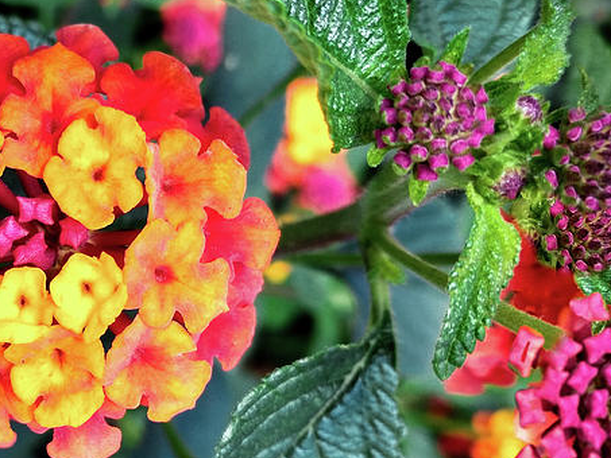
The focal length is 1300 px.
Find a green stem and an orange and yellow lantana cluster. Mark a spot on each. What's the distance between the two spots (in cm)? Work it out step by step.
Green stem: at (441, 283), depth ~ 12.2 cm
Orange and yellow lantana cluster: at (53, 243), depth ~ 11.5 cm
Offset in the image plane ~ 3.6 cm
Depth offset = 12.2 - 11.5 = 0.7 cm
Straight-line distance = sqrt(offset in the image plane**2 + depth offset**2) = sqrt(3.6**2 + 0.7**2) = 3.7 cm
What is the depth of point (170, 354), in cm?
11.1
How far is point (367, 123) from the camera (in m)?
0.112
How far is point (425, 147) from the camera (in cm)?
10.9
